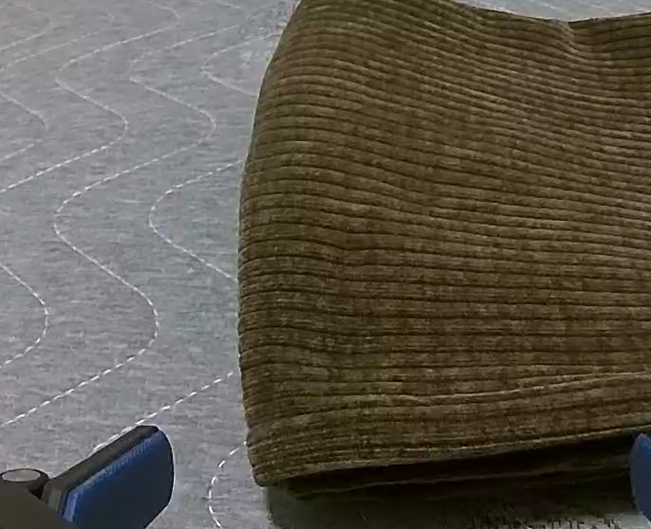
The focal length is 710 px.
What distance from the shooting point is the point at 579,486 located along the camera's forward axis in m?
0.22

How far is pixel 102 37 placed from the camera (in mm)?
485

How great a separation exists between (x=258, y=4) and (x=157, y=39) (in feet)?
0.29

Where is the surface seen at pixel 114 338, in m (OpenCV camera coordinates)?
(-0.088, 0.030, 0.282)

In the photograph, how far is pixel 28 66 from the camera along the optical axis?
457mm

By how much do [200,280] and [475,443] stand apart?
0.16m

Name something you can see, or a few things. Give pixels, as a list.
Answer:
- folded olive-brown corduroy pants (577, 237)

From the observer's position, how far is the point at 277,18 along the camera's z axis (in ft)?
1.63

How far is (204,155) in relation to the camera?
37.8cm

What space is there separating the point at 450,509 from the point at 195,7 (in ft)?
1.41

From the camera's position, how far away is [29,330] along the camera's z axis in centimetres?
28.6

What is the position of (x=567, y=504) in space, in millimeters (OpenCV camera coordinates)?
(81, 82, 220)

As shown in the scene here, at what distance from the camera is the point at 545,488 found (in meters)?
0.22

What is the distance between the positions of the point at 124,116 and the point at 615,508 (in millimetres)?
338

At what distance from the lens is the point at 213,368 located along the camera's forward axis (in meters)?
0.27
